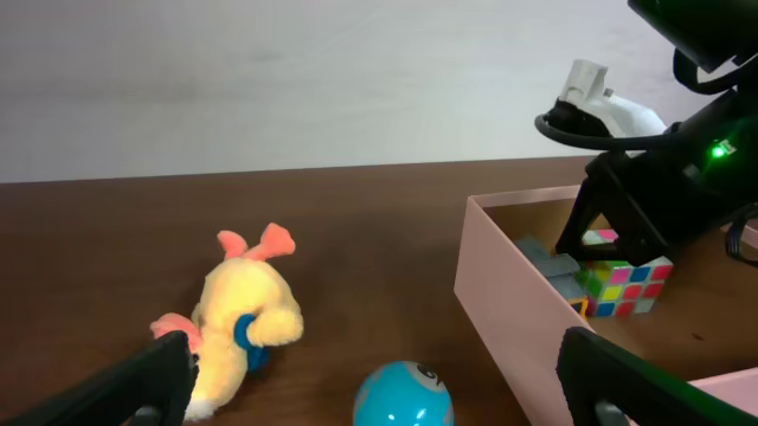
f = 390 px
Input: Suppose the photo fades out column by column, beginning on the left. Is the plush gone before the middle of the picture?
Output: Yes.
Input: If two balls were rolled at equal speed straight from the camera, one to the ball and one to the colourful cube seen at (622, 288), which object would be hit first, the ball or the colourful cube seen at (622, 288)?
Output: The ball.
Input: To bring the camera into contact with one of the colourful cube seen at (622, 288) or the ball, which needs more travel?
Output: The colourful cube.
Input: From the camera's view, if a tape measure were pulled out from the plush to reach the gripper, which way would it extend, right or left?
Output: Right.
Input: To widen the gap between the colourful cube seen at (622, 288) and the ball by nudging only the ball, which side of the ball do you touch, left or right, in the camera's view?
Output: Right.
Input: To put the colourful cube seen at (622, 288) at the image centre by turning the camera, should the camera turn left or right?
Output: Right.
